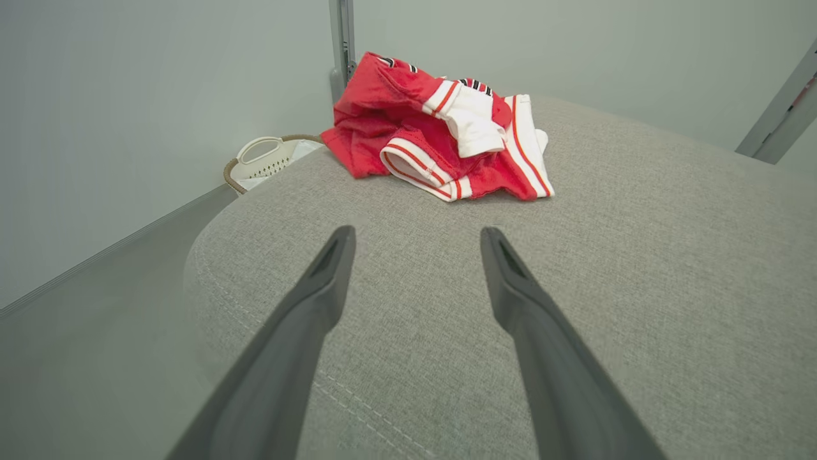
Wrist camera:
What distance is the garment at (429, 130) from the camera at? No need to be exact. 26 centimeters
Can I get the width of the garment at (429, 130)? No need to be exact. 10 centimeters
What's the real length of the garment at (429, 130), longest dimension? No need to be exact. 19 centimeters
